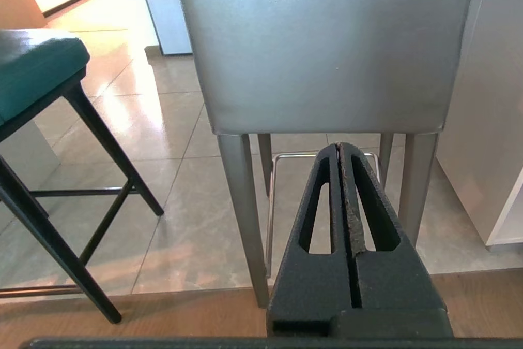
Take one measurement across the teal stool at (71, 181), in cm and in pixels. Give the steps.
Actual size ≈ 58.6 cm
Edges: (71, 34), (71, 293)
Apparent size = 293 - 34 = 259 px
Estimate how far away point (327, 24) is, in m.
0.425
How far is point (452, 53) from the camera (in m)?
0.444
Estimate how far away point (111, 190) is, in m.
1.029
